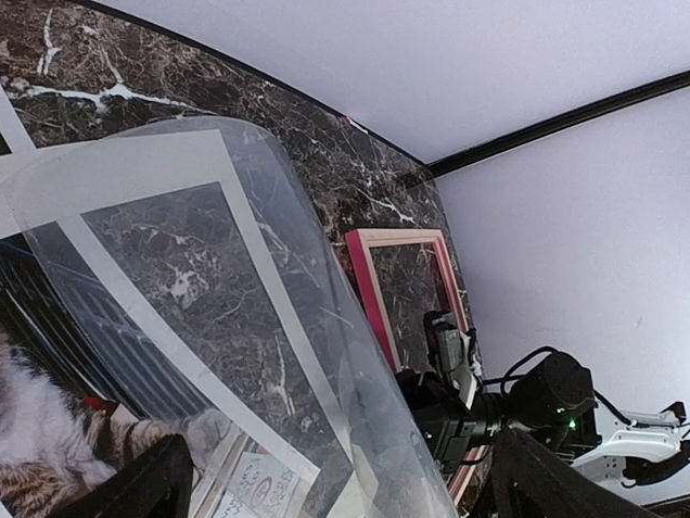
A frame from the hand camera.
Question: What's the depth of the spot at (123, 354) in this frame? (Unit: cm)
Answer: 19.0 cm

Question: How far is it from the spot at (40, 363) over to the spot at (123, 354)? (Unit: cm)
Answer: 5.3 cm

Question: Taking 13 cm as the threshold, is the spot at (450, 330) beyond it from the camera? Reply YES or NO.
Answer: YES

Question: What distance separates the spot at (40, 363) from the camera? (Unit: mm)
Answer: 146 mm

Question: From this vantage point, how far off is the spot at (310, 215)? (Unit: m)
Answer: 0.399 m

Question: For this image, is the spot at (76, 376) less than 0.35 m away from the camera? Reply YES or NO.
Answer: YES

